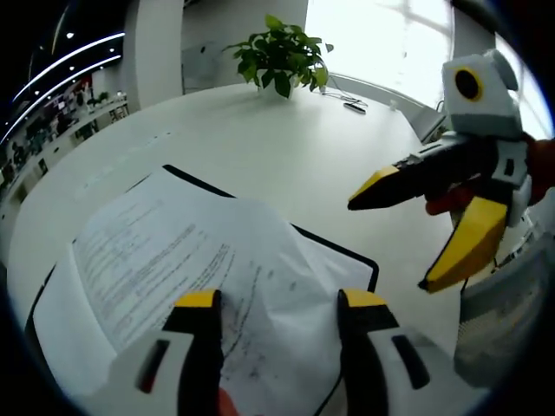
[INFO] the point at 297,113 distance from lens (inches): 19.4
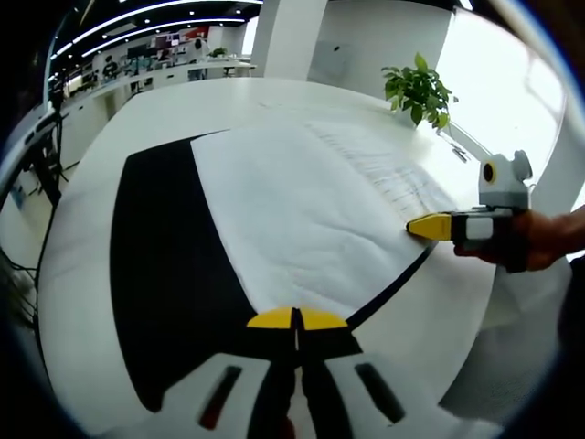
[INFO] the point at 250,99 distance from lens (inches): 17.5
